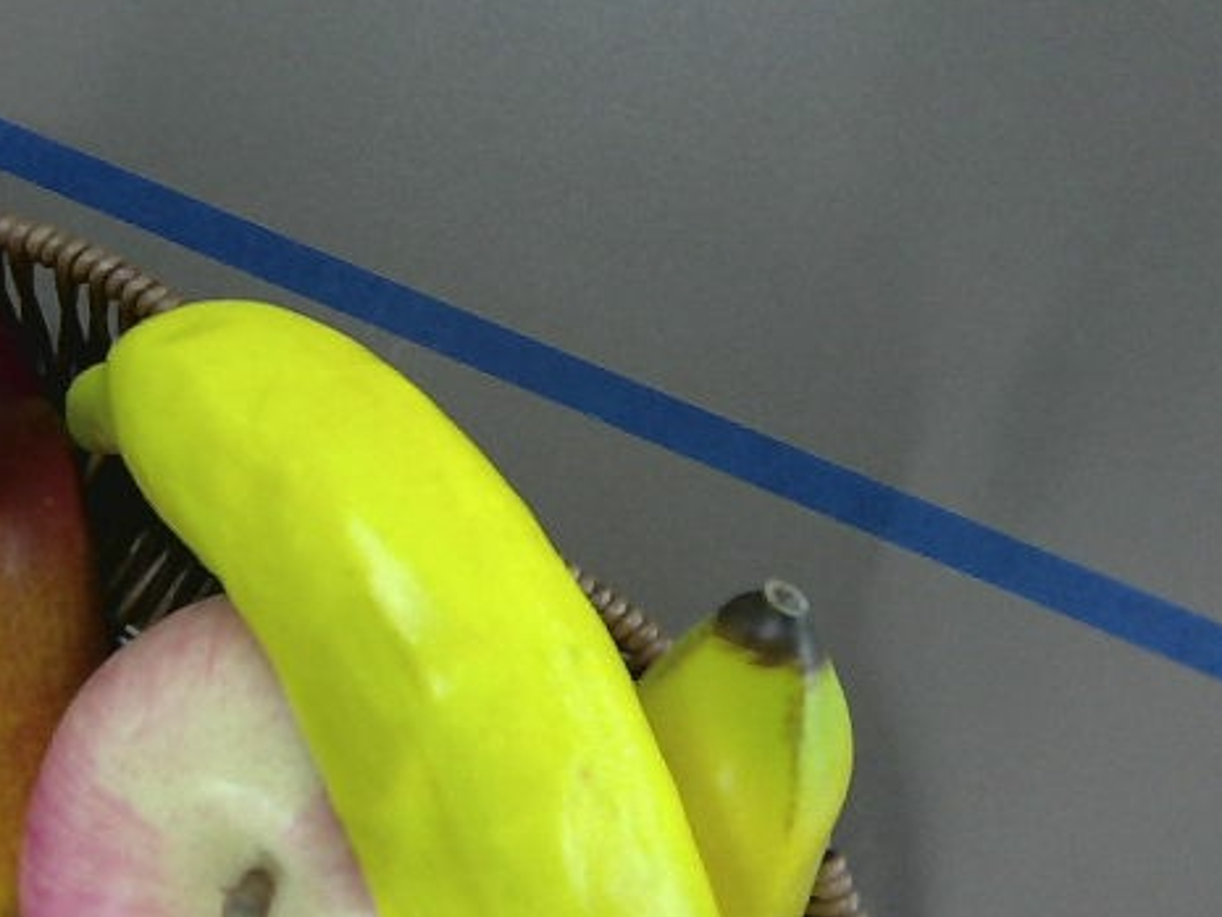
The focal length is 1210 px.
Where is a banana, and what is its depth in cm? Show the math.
Location: (455, 681)
Edges: (311, 746), (578, 588)
Apparent size = √((578 - 311)² + (746 - 588)²) = 310 px
Actual size ≈ 4.1 cm
Distance from the camera = focal length × actual size / apparent size = 1210 × 4.1 / 310 = 16.0 cm
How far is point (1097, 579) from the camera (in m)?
0.24
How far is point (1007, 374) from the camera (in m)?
0.24
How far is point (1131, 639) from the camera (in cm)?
23.6
